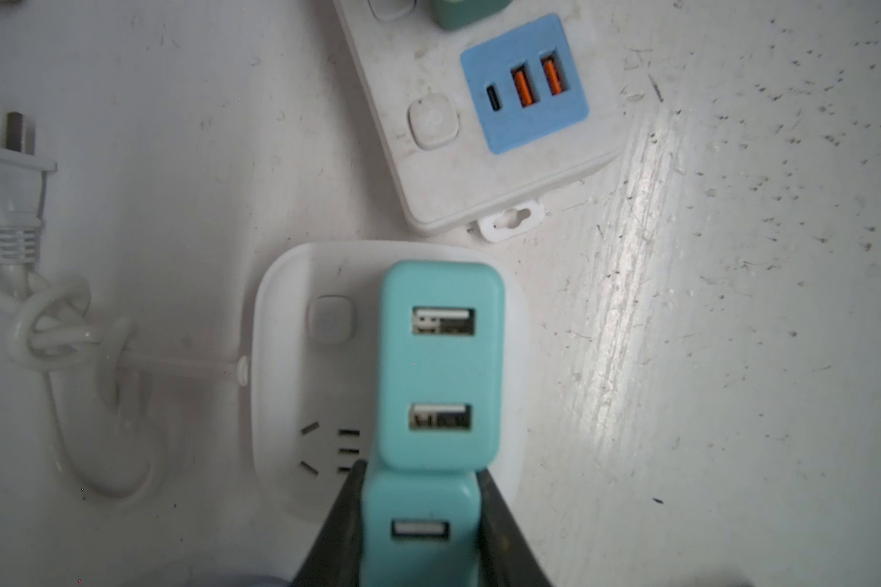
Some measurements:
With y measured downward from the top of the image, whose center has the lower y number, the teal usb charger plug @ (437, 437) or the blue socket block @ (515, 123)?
The blue socket block
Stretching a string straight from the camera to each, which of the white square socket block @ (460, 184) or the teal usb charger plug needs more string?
The white square socket block
